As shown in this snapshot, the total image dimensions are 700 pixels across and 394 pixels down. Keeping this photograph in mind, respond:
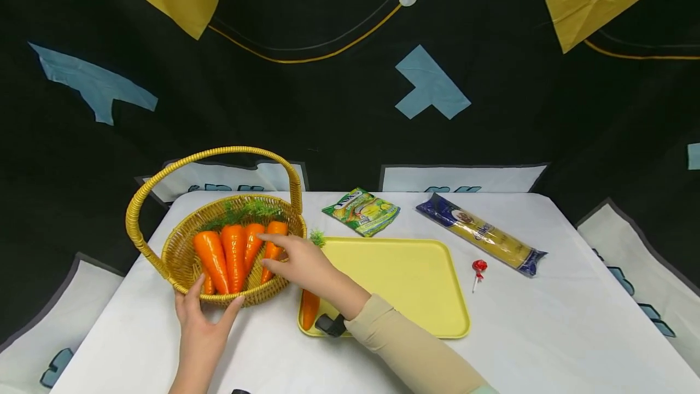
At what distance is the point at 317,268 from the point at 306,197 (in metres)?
0.367

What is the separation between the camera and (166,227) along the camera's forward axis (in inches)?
23.64

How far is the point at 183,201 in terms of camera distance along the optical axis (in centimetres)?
66.7

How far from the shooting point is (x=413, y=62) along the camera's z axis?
1.485ft

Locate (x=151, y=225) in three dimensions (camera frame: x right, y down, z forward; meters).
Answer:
(-0.464, 0.074, 0.600)

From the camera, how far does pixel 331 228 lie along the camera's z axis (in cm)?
62.3

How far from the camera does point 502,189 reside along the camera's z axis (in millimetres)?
734

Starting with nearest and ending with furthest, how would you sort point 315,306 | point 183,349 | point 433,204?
point 183,349, point 315,306, point 433,204

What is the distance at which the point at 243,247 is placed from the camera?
0.507 metres

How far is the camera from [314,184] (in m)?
0.704

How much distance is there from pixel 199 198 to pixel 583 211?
0.938 metres

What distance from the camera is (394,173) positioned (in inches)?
26.83

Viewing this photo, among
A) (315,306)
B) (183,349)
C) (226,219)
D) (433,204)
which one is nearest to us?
(183,349)

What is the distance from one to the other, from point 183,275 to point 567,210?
2.856ft

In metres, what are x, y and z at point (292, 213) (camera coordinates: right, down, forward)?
(-0.136, 0.041, 0.560)

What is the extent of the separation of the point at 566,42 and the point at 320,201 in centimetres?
58.4

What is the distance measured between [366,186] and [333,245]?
0.230 meters

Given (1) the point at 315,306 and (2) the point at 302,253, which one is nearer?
(2) the point at 302,253

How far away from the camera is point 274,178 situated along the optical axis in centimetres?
67.8

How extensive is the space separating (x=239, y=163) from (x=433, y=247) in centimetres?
48.6

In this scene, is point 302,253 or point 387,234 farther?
point 387,234

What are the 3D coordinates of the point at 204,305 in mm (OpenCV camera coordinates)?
(-277, 221, 482)

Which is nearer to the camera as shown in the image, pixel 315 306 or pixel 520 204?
pixel 315 306
